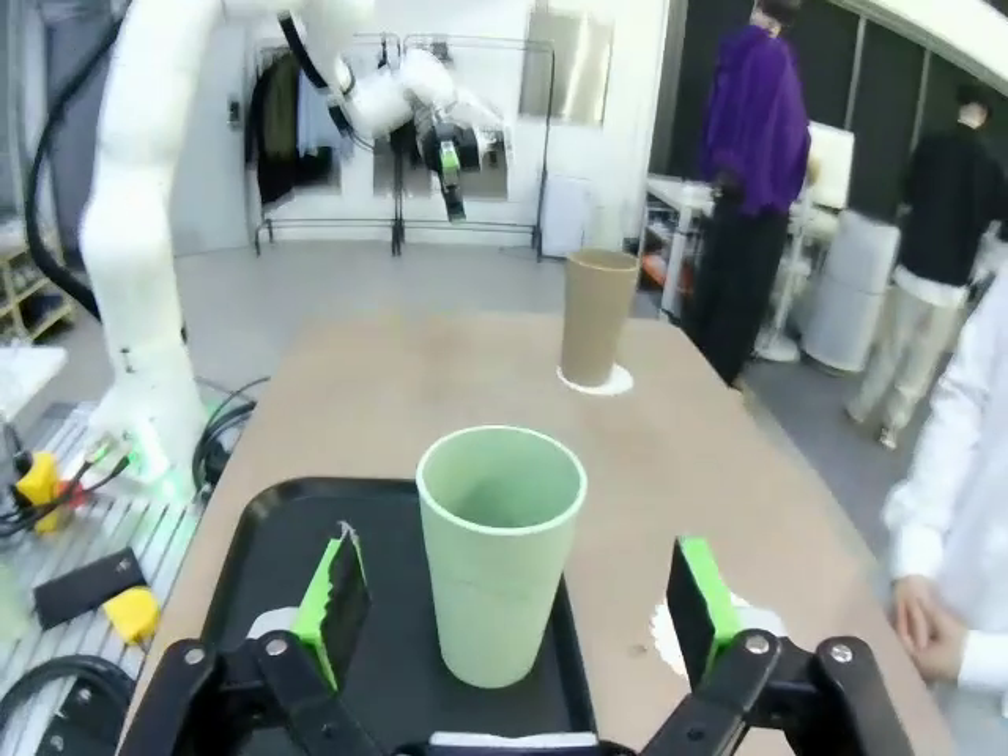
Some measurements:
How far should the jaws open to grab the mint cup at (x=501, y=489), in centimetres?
Best guess: 7.4 centimetres.

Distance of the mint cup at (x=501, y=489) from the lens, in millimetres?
Estimated at 336 millimetres.

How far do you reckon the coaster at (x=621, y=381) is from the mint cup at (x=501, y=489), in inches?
Straight line: 16.2 inches.

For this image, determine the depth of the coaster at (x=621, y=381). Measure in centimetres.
It's about 71.3 centimetres away.

